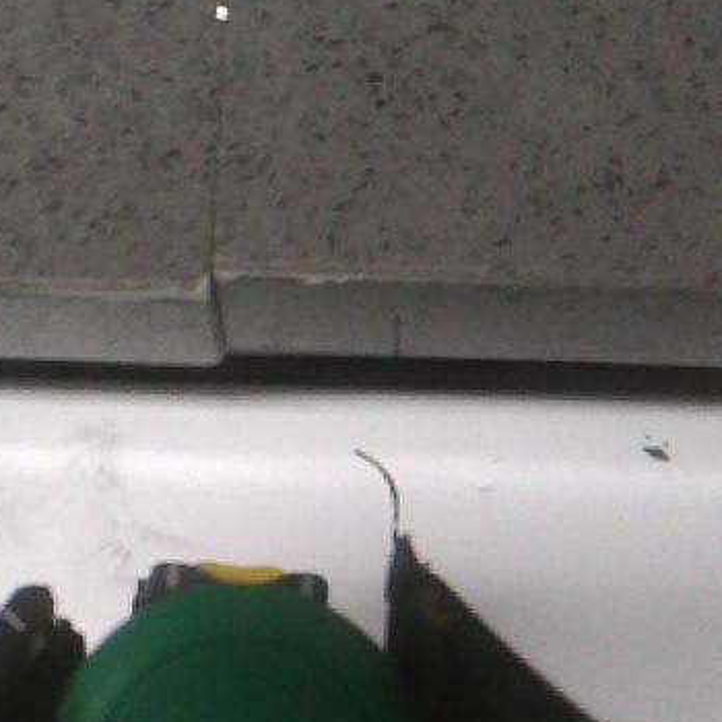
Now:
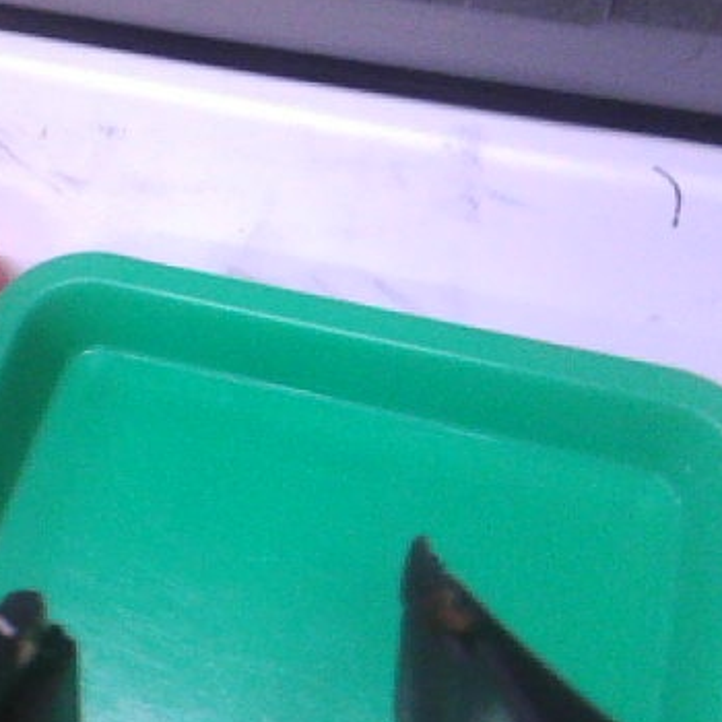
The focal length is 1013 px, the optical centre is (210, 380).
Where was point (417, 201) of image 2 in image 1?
[42, 565]
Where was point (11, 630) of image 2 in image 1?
on the gripper
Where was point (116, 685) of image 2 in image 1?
out of view
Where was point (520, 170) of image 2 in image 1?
[176, 486]
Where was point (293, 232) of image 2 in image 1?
out of view
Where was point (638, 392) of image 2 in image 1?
out of view
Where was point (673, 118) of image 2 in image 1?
[369, 360]
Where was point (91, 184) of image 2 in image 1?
out of view
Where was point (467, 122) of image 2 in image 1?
[93, 417]
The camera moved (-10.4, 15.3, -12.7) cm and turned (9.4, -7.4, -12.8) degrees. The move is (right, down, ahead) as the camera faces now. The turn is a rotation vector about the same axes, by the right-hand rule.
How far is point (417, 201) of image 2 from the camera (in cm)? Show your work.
In image 1: (42, 565)
Lens distortion: small
With the camera's turn undone = (42, 565) rotated by (-9.4, 7.4, 12.8) degrees = (113, 709)
Disparity in y = 709 - 201 = 508 px
Pixels from centre = 709 - 380 = 329 px
Depth = (focal length · move down - pixels from centre · move ahead) / disparity = (1013 · 15.3 - 329 · (-12.7)) / 508 = (15498.9 - (-4178.3)) / 508 = 19677.2 / 508 = 38.7 cm
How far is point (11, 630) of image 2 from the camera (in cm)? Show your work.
In image 1: it moves with the camera, so can't triangulate
Depth ≈ 9.7 cm
